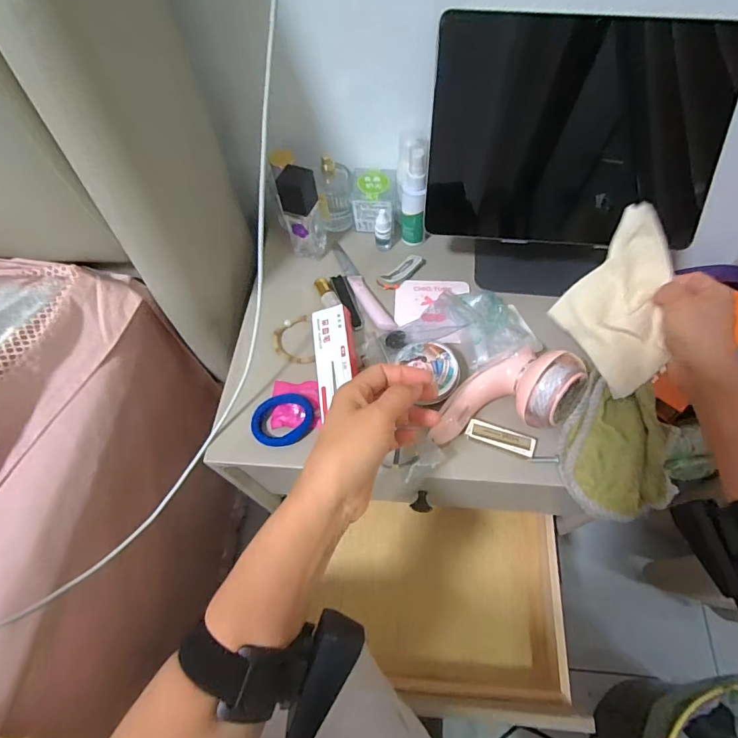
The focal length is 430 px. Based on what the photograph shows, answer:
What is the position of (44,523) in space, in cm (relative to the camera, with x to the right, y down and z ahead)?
(-28.6, 13.8, 39.1)

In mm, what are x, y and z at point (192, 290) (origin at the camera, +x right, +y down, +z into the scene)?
(-183, -81, 462)

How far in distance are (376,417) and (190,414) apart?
15.34 inches

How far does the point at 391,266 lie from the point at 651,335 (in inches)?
11.91

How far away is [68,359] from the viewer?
43.5cm

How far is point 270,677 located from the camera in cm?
23.7

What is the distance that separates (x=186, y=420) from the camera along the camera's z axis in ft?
1.858

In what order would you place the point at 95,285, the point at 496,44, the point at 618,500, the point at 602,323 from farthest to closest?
the point at 496,44, the point at 95,285, the point at 602,323, the point at 618,500

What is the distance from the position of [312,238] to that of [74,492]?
36.1cm

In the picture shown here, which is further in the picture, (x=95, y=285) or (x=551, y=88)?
(x=551, y=88)

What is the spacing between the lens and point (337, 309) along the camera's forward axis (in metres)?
0.465

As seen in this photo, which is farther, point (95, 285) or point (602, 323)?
point (95, 285)

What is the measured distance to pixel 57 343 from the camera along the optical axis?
0.426m

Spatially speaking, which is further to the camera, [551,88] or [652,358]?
[551,88]

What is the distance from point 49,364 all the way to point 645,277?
56.7cm

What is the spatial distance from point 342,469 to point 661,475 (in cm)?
30.2

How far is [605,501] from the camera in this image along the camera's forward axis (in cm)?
37.0

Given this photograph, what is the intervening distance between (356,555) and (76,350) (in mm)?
442

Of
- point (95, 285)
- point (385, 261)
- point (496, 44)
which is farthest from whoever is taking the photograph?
point (496, 44)

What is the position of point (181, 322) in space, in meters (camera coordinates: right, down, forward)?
(-0.211, -0.051, 0.499)

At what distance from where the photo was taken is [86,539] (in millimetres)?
418

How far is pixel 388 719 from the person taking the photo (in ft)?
1.121

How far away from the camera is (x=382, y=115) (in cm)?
51.4
